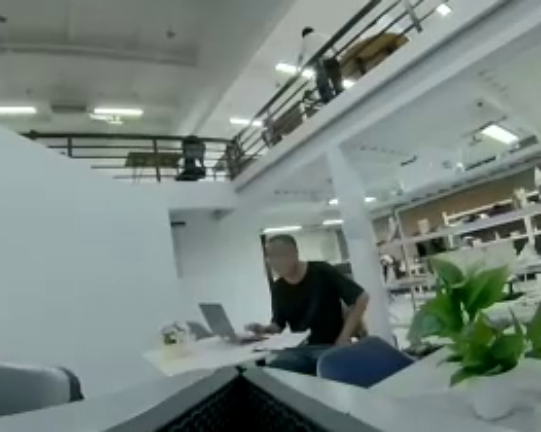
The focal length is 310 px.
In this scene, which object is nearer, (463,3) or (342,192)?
(463,3)

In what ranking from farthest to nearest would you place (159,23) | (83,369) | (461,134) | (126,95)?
(126,95), (159,23), (461,134), (83,369)

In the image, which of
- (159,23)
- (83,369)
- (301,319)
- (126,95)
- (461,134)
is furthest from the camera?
(126,95)

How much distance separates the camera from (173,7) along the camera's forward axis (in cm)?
509.3

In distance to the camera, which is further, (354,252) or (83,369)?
(354,252)

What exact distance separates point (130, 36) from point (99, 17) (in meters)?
0.767

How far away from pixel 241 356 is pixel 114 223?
220.3 centimetres

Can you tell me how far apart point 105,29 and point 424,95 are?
5.780 metres

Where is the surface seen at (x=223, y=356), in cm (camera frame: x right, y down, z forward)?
(-22.2, 68.8, 142.5)

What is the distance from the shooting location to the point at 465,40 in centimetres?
218.3

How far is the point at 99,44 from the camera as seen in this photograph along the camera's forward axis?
529.9 cm

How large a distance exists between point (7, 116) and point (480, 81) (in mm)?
9032

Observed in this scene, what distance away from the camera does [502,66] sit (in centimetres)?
269.5

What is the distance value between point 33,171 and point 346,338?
307.1 cm

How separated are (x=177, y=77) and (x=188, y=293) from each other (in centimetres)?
504.1

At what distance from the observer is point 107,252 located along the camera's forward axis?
2.825m

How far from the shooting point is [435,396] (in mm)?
653

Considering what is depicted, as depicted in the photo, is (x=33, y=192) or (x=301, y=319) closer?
(x=301, y=319)

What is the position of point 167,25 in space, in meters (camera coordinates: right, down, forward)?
(-2.009, -3.868, 5.478)

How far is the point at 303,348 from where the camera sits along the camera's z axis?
1888 mm

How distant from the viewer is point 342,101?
3.282 metres

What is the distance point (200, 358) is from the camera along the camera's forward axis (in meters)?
1.425

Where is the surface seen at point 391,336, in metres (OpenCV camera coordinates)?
(1.335, 1.300, 3.194)
